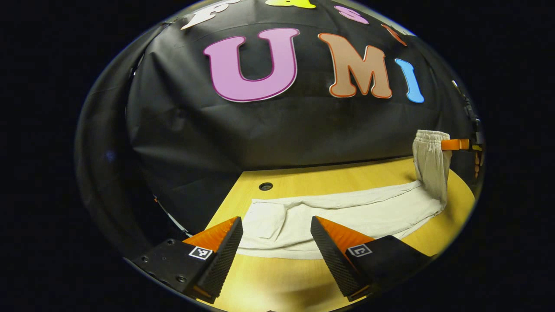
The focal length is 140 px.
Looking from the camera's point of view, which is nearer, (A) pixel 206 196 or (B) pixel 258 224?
(B) pixel 258 224

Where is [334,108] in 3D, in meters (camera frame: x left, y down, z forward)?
(-0.196, -0.199, 0.425)

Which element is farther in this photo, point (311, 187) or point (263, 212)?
point (311, 187)

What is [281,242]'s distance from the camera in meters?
0.247

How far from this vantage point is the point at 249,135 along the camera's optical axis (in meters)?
0.481

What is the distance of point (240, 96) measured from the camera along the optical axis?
1.276ft

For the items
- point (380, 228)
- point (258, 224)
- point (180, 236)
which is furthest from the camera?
point (180, 236)

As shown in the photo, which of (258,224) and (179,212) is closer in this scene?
(258,224)

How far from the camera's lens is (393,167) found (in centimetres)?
49.8

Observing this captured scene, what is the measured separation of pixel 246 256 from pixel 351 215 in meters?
0.279

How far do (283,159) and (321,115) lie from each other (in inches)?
9.74

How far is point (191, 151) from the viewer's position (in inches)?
19.34

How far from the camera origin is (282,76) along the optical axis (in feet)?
1.160

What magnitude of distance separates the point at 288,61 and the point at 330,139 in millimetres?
350

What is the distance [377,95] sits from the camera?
38.3 centimetres

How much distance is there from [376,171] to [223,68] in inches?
29.38

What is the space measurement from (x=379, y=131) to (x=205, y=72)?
0.713 meters

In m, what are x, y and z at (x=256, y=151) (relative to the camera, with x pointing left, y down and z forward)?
(0.084, -0.029, 0.535)

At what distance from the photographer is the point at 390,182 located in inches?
15.63

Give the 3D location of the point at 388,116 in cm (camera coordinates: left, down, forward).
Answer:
(-47.7, -20.5, 42.7)

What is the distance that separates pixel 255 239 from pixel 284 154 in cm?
36.9

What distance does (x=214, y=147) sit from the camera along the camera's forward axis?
51.2cm

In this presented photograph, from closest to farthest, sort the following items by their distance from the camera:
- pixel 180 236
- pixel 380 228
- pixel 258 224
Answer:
pixel 380 228 → pixel 258 224 → pixel 180 236
